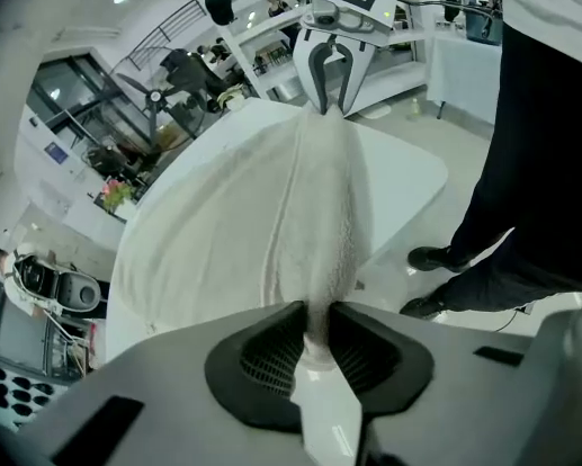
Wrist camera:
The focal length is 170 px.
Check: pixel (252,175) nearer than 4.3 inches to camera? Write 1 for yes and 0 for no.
0
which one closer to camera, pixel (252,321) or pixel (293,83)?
Pixel (252,321)
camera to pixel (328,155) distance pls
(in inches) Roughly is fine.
Approximately 6 inches
